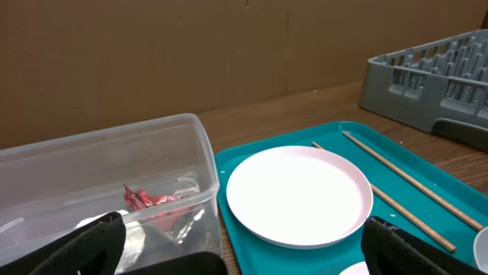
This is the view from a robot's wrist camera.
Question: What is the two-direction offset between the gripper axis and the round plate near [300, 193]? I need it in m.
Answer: right 0.078 metres, then down 0.145 metres

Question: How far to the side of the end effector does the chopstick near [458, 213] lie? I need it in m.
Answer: right 0.253 metres

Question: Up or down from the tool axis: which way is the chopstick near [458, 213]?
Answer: down

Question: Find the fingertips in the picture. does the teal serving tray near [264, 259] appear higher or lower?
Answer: lower

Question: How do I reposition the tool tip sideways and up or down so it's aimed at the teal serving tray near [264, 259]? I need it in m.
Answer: right 0.023 metres, then down 0.162 metres

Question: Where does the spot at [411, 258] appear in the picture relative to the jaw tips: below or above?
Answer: below

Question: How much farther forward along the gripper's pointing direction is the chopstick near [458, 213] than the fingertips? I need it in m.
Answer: 0.150 metres

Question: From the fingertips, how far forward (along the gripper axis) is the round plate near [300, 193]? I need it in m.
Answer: 0.202 metres

